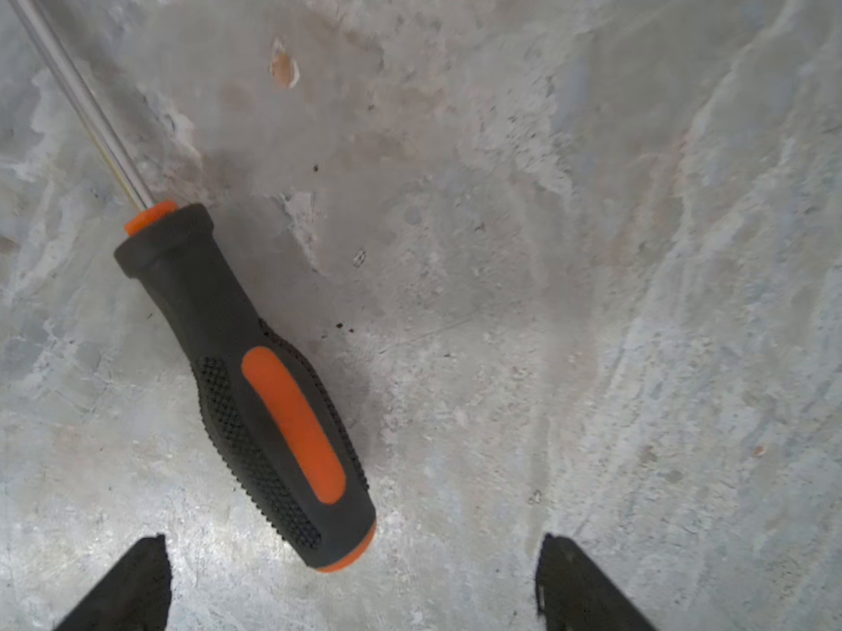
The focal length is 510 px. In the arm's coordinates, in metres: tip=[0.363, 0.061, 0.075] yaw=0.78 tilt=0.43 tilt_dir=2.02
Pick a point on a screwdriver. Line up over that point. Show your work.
Screwdriver: at (268, 413)
Going straight down, the gripper lands at: (344, 466)
Offset right in the image ≈ -0.018 m
Offset up in the image ≈ 0.014 m
Image right, in the arm's axes = (cos(yaw), sin(yaw)) = (cos(0.78), sin(0.78)) = (0.711, 0.703)
Image up, in the arm's axes = (-sin(yaw), cos(yaw)) = (-0.703, 0.711)
Move = offset right · image right + offset up · image up = -0.018 · (0.711, 0.703) + 0.014 · (-0.703, 0.711) = (-0.023, -0.003) m
Goal = tip + move = (0.363, 0.061) + (-0.023, -0.003) = (0.340, 0.058) m
Distance to move = √((-0.023)² + (-0.003)²) = 0.023 m
Already lined up (within 0.02 m)? 0.023 ≥ 0.02, so no
